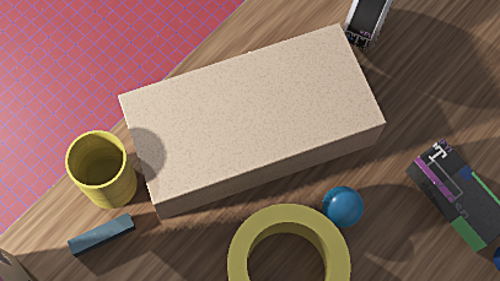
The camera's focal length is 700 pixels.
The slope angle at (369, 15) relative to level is 41 degrees.
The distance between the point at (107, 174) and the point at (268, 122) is 0.172 metres.
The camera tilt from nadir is 19 degrees.
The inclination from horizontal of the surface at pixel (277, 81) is 0 degrees.
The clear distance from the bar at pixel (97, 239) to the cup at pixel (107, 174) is 0.012 metres.
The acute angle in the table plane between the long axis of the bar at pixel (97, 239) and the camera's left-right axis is 26 degrees.
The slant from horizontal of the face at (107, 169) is 0 degrees.
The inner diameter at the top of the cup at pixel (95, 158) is 0.050 metres.
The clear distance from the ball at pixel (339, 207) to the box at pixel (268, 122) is 0.032 metres.
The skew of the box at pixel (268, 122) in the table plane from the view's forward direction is 67 degrees.
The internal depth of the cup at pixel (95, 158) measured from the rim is 0.077 metres.
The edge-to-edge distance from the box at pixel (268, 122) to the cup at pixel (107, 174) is 0.008 metres.
